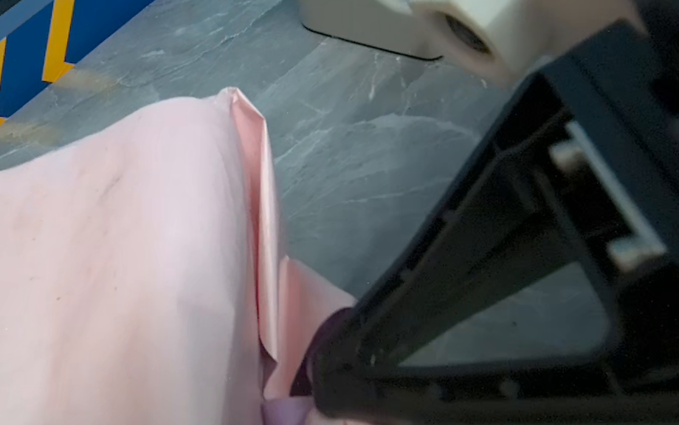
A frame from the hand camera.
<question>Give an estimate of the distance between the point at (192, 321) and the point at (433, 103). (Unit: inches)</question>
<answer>7.3</answer>
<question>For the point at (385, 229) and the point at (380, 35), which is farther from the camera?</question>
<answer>point at (380, 35)</answer>
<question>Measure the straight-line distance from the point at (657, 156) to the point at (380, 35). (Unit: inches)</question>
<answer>8.8</answer>
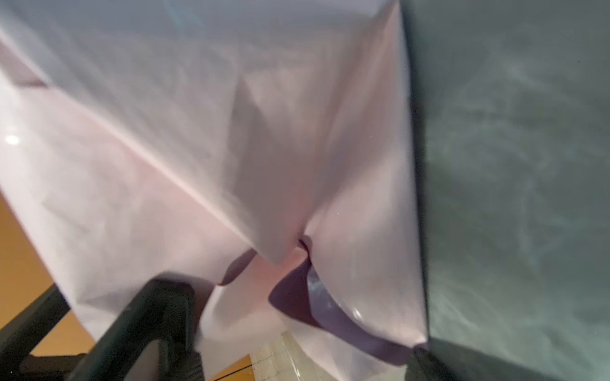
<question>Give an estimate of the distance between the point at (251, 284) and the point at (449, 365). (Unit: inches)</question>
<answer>2.4</answer>
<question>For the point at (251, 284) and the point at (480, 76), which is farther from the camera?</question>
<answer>point at (251, 284)</answer>
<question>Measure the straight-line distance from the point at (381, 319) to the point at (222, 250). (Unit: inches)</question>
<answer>2.0</answer>
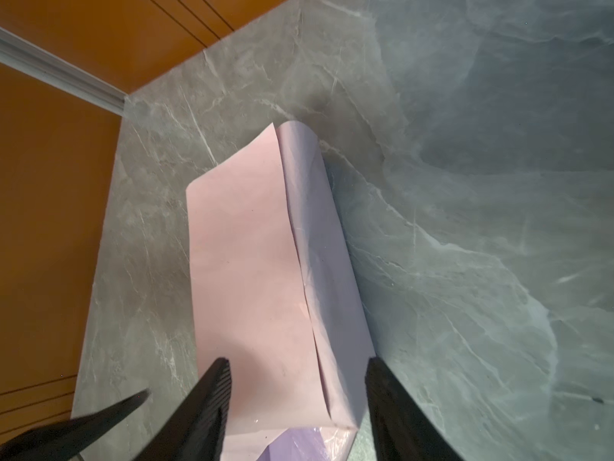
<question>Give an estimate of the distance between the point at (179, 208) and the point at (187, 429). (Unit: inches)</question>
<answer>15.4</answer>
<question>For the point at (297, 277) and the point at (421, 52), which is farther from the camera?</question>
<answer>point at (421, 52)</answer>
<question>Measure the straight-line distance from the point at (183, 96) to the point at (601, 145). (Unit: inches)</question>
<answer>20.4</answer>
